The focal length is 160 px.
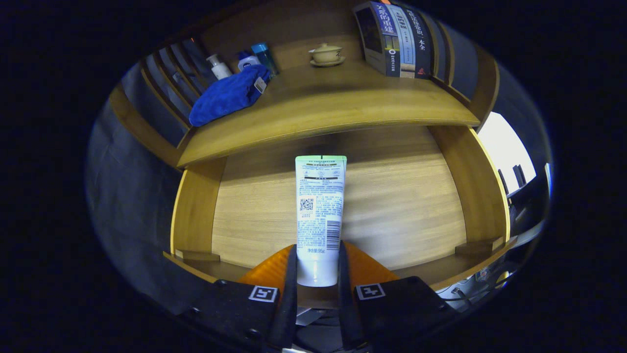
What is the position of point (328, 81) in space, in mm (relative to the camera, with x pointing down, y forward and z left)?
(-220, 243, -19)

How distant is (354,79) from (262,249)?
1.263 ft

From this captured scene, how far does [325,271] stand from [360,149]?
0.807 feet

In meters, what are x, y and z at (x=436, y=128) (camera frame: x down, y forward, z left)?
(-0.129, 0.243, -0.241)

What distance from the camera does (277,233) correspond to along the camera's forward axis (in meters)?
0.247

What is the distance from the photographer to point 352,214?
23.8 cm

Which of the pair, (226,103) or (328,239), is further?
(226,103)

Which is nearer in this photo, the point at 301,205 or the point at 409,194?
the point at 301,205

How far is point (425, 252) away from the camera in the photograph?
0.187m

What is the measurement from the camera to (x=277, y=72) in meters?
0.326

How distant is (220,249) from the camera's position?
0.812 feet

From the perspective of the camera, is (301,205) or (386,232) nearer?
(301,205)

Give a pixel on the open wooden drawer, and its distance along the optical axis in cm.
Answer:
[196, 206], 23.9 cm

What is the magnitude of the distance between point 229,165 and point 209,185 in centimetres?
7.7

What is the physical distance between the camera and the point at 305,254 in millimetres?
113

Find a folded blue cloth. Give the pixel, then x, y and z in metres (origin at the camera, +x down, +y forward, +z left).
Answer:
(228, 95), at (-0.180, 0.213, 0.162)

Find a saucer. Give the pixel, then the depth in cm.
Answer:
(327,63), 28.0 cm

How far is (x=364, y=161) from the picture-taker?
0.905ft

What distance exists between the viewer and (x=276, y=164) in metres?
0.309

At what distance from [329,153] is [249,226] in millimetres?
216

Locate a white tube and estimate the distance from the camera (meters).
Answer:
[319,215], 0.119 meters
